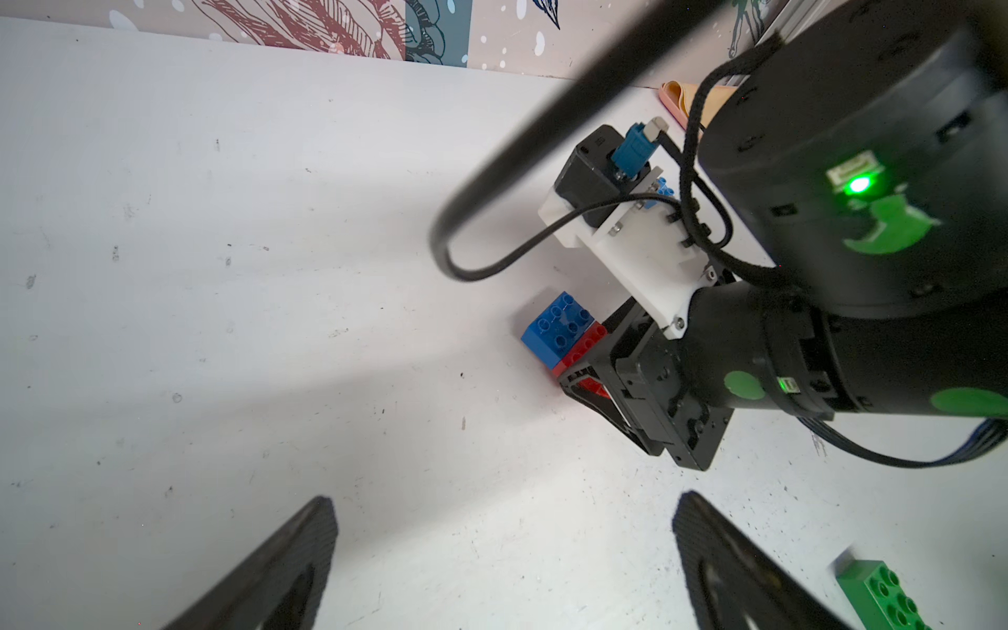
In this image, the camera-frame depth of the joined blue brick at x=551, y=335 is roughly 10.5 in.
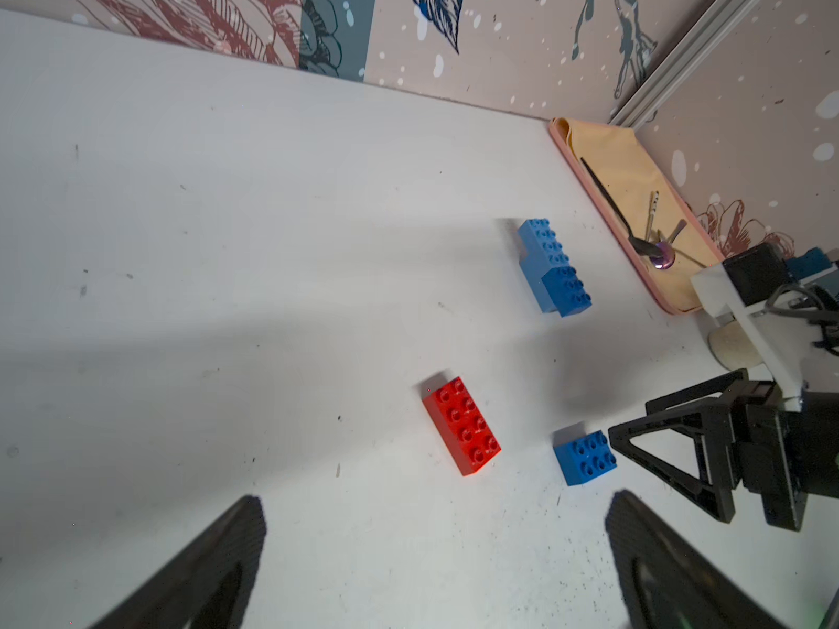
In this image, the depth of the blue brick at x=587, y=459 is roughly 12.2 in.
